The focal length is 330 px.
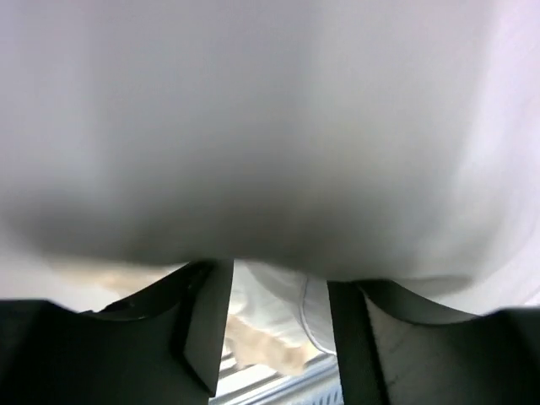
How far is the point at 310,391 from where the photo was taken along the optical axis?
1.199 feet

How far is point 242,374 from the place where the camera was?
0.31 metres

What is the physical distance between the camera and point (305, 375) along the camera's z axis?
0.35 meters

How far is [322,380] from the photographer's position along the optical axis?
1.215 ft

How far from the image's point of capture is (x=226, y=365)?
296 mm
